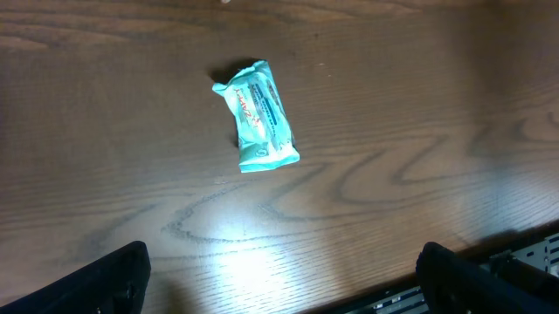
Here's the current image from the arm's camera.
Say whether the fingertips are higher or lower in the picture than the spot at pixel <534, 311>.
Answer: In the picture, the fingertips appear higher than the spot at pixel <534, 311>.
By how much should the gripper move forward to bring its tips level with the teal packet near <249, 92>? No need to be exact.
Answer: That'd be 23 cm.
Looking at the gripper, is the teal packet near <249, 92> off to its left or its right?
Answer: I'd say left.
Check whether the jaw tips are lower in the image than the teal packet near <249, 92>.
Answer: Yes.
